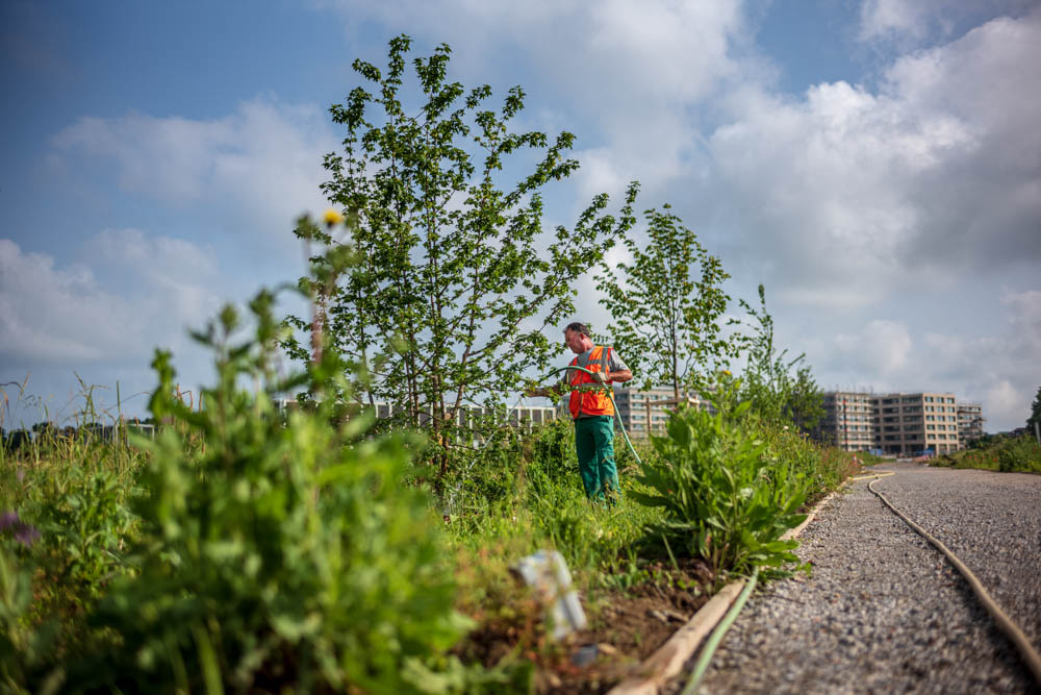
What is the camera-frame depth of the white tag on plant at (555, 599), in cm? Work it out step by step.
Edge pixels: (530, 554), (577, 631)
Physical size parallel to the image plane ≈ 31.9 cm
Size in pixels = √((577 − 530)² + (631 − 554)²) = 90 px
Focal length ≈ 580 px
Depth = focal length × physical size / size in pixels = 580 × 31.9 / 90 = 205.6 cm
